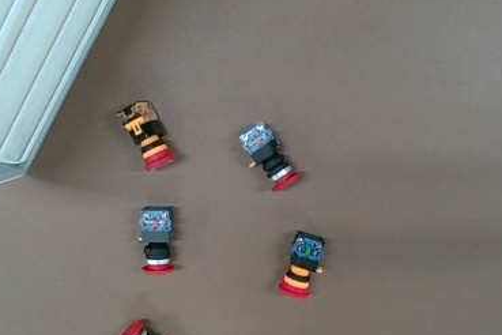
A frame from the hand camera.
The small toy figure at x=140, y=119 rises 0.037 meters from the table.
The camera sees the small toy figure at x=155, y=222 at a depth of 0.617 meters.
